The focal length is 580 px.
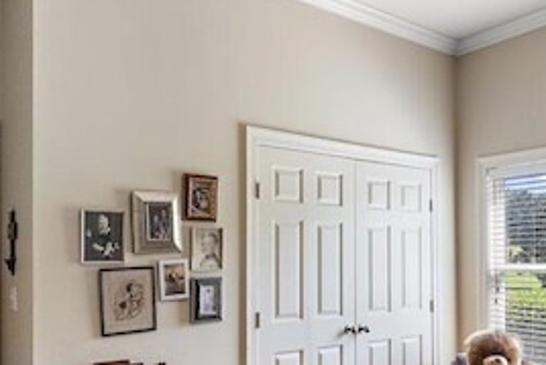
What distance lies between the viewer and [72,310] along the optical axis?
103 inches

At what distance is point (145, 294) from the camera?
2.82 metres

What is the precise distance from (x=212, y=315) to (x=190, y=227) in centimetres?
47

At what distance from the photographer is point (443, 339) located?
4.06 meters

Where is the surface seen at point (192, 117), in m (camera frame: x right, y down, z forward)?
(-0.41, -0.32, 3.10)

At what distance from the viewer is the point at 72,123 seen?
2.74 meters

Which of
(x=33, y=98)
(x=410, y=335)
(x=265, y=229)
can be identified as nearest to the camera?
(x=33, y=98)

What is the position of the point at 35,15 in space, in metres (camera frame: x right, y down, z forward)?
(-1.03, -0.70, 2.71)

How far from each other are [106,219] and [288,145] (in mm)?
1150

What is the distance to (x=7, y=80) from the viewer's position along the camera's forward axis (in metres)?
3.16

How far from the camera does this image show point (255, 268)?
10.5 feet

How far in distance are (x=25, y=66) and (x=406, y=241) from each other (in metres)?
2.52

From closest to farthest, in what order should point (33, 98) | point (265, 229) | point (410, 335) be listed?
point (33, 98)
point (265, 229)
point (410, 335)

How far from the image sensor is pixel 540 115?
12.7 ft

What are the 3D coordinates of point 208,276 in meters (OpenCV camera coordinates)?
(-0.33, 0.51, 3.04)

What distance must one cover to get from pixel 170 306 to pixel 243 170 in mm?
844

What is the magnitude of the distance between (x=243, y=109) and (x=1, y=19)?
1.35m

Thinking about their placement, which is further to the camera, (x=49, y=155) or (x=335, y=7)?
(x=335, y=7)

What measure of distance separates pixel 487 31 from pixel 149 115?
2592 millimetres

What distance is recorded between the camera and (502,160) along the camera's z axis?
404 cm

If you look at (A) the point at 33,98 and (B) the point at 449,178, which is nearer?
(A) the point at 33,98

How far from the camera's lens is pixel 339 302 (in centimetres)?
353

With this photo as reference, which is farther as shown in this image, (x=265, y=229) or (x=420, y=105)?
(x=420, y=105)
